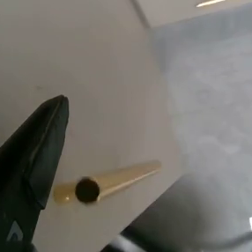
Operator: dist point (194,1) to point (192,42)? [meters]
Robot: ~0.150m
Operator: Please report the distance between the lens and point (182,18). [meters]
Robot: ~0.723m
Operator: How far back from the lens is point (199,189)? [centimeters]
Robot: ~77.4cm
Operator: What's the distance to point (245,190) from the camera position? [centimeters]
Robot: ~73.7cm
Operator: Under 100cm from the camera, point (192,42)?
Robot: yes
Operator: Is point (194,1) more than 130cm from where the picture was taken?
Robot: no
